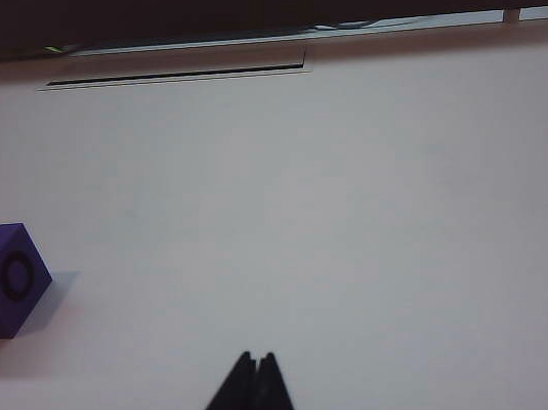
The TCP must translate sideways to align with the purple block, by 17.2 centimeters to the left.
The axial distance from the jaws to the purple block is 14.2 centimeters.
